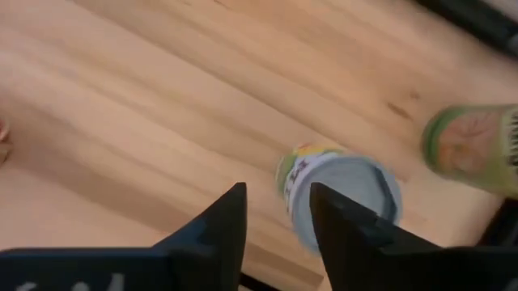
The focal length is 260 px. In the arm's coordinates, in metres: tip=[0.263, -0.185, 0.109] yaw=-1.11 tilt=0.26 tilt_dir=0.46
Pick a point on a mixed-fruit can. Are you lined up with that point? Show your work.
Mixed-fruit can: at (354, 179)
Where the gripper would land: (269, 155)
Gap right in the picture ≈ 0.044 m
Gap up in the picture ≈ -0.004 m
Picture right, in the arm's axes = (cos(yaw), sin(yaw)) = (cos(-1.11), sin(-1.11)) = (0.445, -0.896)
Picture up, in the arm's axes = (-sin(yaw), cos(yaw)) = (0.896, 0.445)
Move = gap right × picture right + gap up × picture up = 0.044 × (0.445, -0.896) + (-0.004) × (0.896, 0.445) = (0.016, -0.041) m
New position = tip + move = (0.263, -0.185) + (0.016, -0.041) = (0.279, -0.226) m
Distance to move = √(0.016² + (-0.041)²) = 0.044 m
Lined up (within 0.02 m)? 0.044 ≥ 0.02, so no
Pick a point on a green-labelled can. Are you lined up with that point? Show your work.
Green-labelled can: at (469, 149)
Where the gripper would land: (269, 155)
Gap right in the picture ≈ 0.146 m
Gap up in the picture ≈ 0.009 m
Picture right, in the arm's axes = (cos(yaw), sin(yaw)) = (cos(-1.11), sin(-1.11)) = (0.445, -0.896)
Picture up, in the arm's axes = (-sin(yaw), cos(yaw)) = (0.896, 0.445)
Move = gap right × picture right + gap up × picture up = 0.146 × (0.445, -0.896) + 0.009 × (0.896, 0.445) = (0.073, -0.127) m
New position = tip + move = (0.263, -0.185) + (0.073, -0.127) = (0.336, -0.312) m
Distance to move = √(0.073² + (-0.127)²) = 0.146 m
Lined up (within 0.02 m)? 0.146 ≥ 0.02, so no
